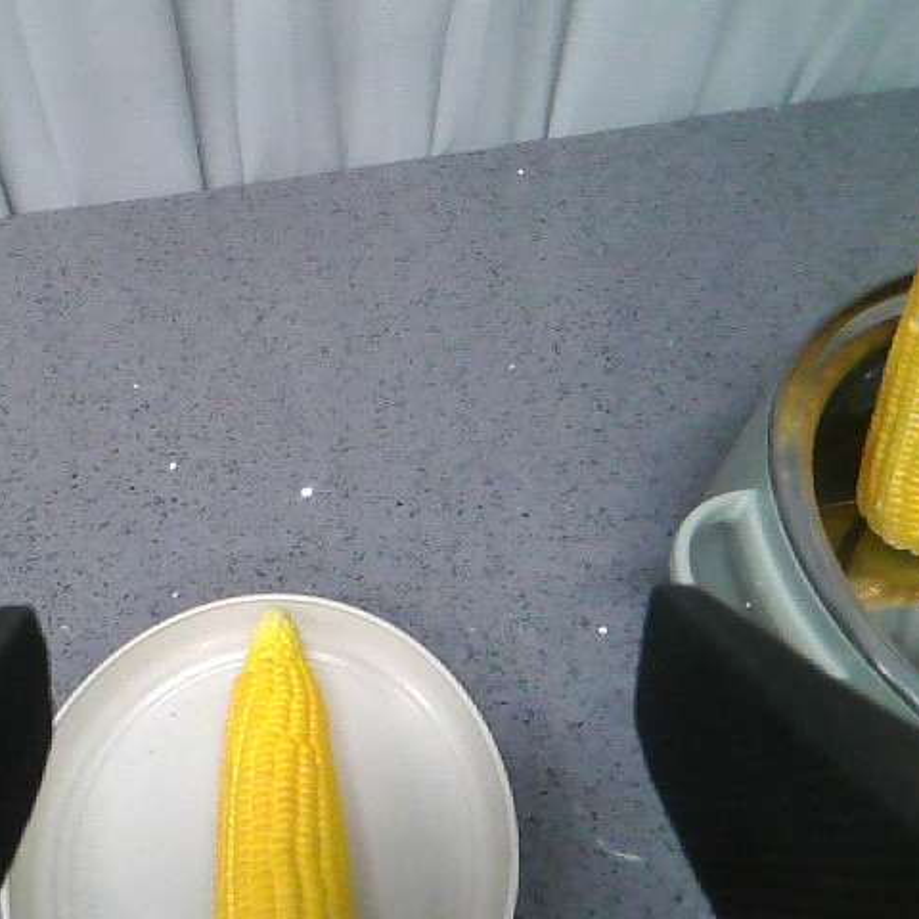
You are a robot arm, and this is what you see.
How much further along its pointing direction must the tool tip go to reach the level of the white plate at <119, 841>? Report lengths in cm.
approximately 19.4 centimetres

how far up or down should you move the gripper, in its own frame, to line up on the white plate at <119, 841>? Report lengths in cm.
22.3 centimetres down

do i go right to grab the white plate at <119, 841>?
nope

